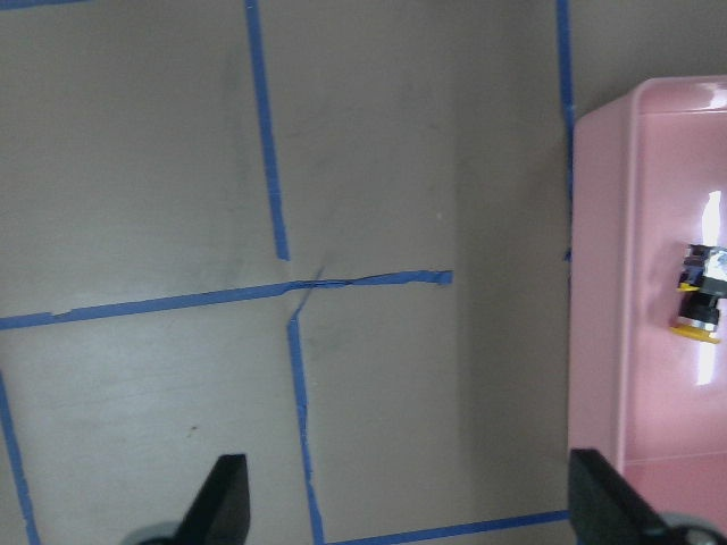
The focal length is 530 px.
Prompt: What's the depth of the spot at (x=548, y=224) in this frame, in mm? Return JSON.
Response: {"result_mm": 429}

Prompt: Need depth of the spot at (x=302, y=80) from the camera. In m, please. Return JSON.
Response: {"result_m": 0.40}

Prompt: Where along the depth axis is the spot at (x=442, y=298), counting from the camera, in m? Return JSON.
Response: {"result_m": 0.43}

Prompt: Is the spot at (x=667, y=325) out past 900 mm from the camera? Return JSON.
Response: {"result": false}

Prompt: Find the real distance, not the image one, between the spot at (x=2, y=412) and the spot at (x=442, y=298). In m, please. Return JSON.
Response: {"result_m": 0.37}

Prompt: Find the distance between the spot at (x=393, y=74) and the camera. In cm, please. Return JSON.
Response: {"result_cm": 40}

